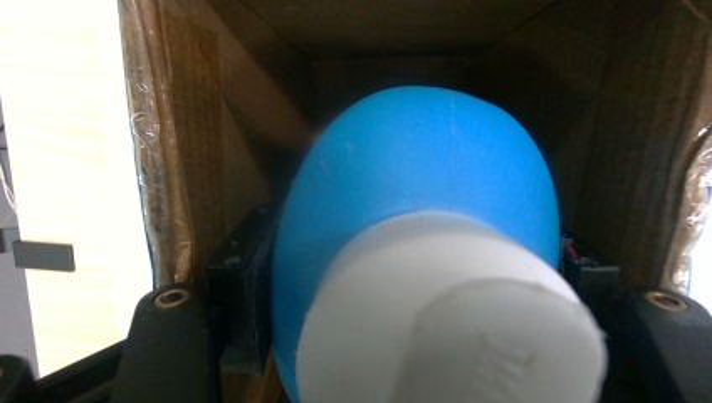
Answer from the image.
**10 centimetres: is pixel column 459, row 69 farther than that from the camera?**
yes

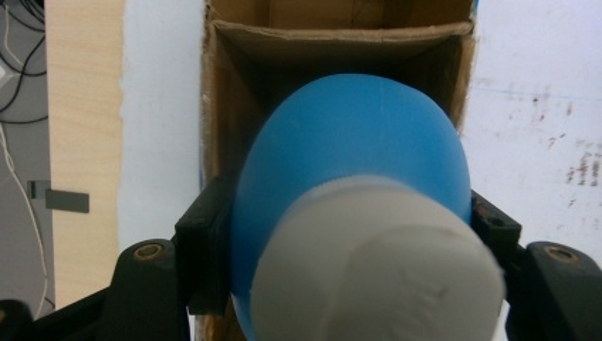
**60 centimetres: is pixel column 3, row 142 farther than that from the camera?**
yes

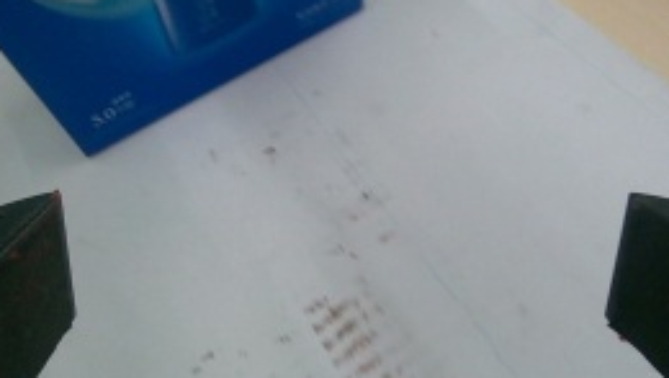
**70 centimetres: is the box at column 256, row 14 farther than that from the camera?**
no

